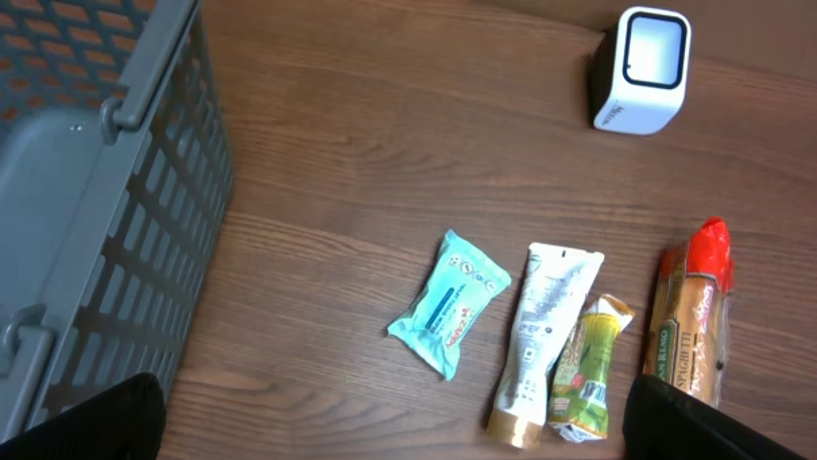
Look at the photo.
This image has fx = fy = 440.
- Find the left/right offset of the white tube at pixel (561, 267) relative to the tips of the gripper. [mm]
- right: 184 millimeters
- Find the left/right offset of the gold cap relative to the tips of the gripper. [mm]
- right: 113 millimeters
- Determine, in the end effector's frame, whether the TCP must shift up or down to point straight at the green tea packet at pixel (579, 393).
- down
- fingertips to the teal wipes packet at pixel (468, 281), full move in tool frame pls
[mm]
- right: 82 millimeters / down: 157 millimeters / forward: 311 millimeters
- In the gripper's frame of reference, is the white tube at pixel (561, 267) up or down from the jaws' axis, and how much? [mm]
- down: 154 millimeters
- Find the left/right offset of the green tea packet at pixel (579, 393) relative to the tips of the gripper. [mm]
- right: 176 millimeters
